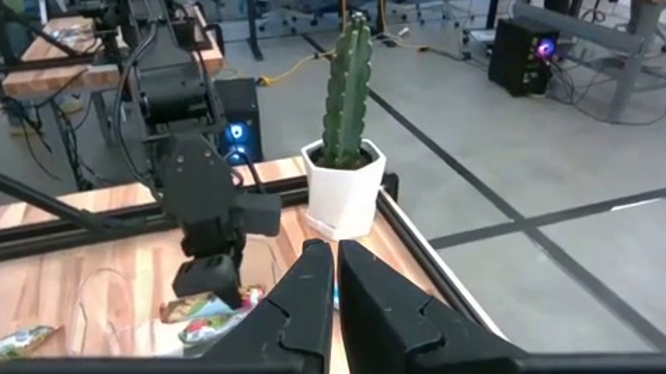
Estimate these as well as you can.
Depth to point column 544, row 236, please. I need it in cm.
216.7 cm
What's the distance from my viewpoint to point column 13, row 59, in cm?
158.7 cm
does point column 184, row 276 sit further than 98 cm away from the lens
no
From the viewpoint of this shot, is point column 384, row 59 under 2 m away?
no
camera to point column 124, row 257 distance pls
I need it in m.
0.760 m
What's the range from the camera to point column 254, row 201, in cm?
48.7 cm
